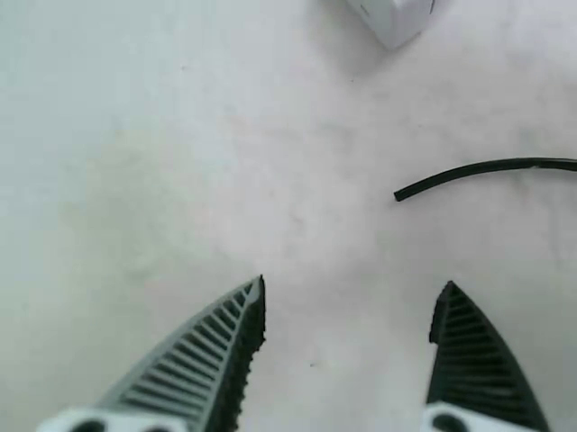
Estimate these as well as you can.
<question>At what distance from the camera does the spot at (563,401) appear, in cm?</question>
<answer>13.6 cm</answer>
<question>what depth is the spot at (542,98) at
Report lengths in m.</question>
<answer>0.156 m</answer>
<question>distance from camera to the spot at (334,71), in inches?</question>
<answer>7.1 in</answer>
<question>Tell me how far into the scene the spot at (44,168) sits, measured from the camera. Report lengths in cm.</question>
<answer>21.3 cm</answer>
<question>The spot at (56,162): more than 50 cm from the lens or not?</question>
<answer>No</answer>
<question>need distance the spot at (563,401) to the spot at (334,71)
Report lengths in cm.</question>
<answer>15.3 cm</answer>
